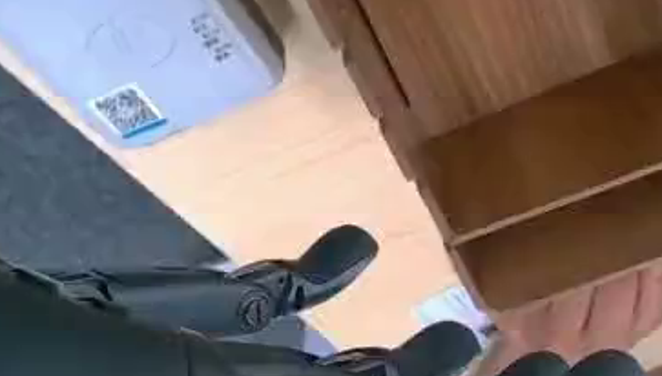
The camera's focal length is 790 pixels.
[request] What depth does the camera see the spot at (x=10, y=19) at? Use m.
[reply] 0.313 m.
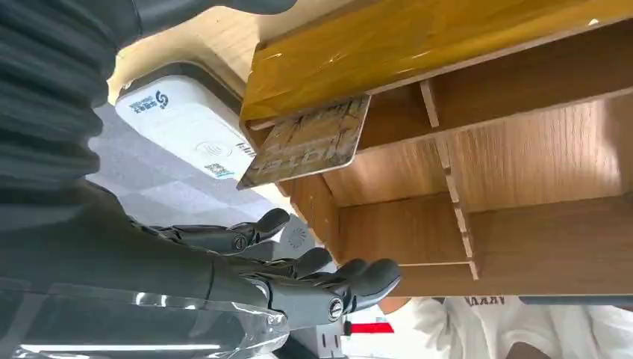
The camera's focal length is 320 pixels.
[request] What depth does the camera see the wooden tray at (x=522, y=188) at? Use m.
[reply] 0.230 m.
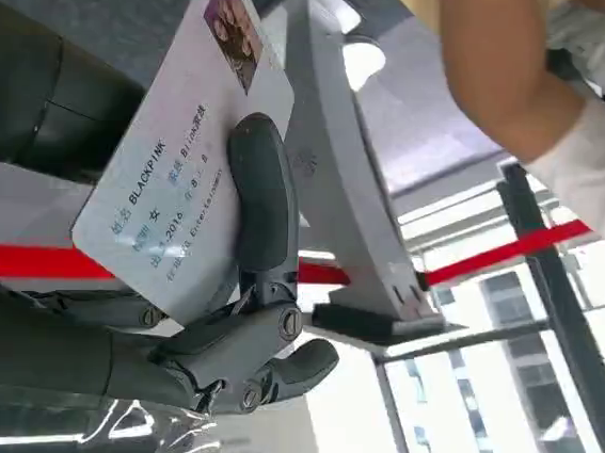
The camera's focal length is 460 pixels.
[request] What depth does the camera see the spot at (x=578, y=102) at? Use m.
[reply] 0.575 m.
